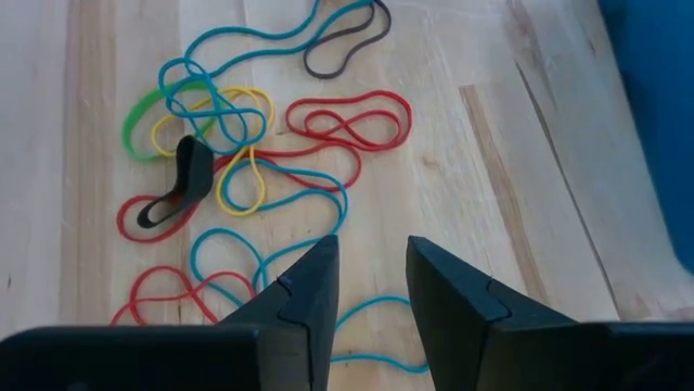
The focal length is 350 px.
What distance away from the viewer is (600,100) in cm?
22.8

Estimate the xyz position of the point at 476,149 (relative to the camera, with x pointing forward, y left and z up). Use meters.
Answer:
(0.217, -0.081, 0.027)

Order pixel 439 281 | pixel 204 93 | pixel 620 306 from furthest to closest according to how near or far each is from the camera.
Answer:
1. pixel 204 93
2. pixel 620 306
3. pixel 439 281

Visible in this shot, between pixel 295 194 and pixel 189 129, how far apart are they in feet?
0.262

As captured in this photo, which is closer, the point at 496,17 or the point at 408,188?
the point at 408,188

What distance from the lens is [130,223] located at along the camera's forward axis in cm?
20.1

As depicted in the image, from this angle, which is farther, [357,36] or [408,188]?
[357,36]

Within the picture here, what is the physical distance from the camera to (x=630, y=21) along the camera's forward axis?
0.728ft

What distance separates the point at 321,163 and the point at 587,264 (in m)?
0.160

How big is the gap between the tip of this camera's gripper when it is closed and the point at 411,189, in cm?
10.5

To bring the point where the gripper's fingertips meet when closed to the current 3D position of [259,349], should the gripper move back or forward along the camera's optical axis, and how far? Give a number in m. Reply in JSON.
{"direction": "back", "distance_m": 0.075}

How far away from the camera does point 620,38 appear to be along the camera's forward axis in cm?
23.1

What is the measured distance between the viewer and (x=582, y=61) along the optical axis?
0.779ft

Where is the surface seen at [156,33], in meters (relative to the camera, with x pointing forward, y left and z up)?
(0.244, 0.131, 0.111)

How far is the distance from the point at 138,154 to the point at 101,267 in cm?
6.8

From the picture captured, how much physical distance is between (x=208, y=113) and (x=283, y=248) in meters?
0.090

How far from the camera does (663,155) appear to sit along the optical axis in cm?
20.2

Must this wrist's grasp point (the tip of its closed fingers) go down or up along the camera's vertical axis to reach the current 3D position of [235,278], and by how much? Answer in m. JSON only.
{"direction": "down", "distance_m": 0.027}

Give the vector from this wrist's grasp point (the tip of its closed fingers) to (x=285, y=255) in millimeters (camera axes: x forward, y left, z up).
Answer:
(87, 43, -16)

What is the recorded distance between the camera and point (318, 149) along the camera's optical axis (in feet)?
0.707

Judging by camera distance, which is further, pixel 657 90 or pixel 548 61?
pixel 548 61

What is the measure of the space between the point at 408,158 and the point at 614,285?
0.132m

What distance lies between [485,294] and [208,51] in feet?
0.782

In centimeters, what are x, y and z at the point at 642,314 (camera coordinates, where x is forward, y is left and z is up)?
(18.7, -15.8, -6.4)

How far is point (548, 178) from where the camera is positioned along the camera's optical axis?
0.211 metres

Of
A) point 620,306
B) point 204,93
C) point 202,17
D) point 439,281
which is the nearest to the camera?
point 439,281

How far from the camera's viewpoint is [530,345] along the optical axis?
0.050 meters
